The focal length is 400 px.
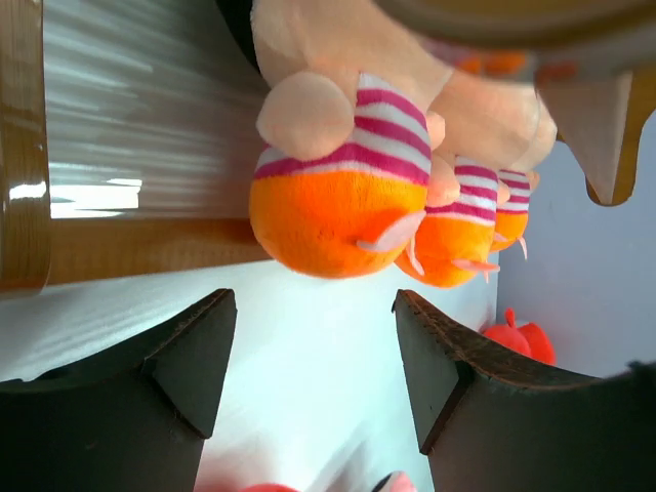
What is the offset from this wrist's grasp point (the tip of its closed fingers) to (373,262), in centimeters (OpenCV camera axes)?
(2.1, -1.2, -0.3)

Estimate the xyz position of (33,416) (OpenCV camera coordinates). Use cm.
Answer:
(-3.7, 2.1, 4.9)

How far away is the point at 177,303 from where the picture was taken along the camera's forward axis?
17.8 centimetres

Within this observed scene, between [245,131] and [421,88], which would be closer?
[421,88]

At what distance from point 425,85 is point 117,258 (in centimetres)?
12.5

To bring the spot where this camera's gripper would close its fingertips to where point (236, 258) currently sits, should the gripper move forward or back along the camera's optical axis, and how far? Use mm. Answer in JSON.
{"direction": "forward", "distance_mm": 28}

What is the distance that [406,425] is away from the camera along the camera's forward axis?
0.42 metres

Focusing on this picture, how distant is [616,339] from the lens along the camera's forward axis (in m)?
0.67

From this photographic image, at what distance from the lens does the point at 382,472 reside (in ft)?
1.25

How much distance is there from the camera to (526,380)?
6.5 cm

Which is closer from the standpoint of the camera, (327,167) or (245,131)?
(327,167)

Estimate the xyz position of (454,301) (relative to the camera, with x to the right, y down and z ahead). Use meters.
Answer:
(0.158, 0.064, 0.511)

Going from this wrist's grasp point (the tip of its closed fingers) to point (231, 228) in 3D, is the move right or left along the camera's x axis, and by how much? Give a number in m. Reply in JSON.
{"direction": "left", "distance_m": 0.037}

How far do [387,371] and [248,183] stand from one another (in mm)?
239

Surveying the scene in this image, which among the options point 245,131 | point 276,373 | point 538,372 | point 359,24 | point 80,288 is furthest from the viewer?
point 276,373

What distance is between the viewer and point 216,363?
0.412ft

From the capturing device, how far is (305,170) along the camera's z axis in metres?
0.13

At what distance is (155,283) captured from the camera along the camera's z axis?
0.17m

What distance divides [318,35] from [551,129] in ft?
0.82

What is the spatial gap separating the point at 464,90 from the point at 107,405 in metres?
0.21

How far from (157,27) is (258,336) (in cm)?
15.3

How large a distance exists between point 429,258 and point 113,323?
16.6 centimetres

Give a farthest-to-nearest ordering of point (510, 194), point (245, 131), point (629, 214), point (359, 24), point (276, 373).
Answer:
point (629, 214), point (510, 194), point (276, 373), point (245, 131), point (359, 24)

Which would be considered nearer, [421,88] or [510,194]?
[421,88]

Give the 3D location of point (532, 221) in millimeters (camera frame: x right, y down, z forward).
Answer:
(358, -53, 708)

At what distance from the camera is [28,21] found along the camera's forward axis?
100mm

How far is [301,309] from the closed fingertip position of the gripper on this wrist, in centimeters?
10.6
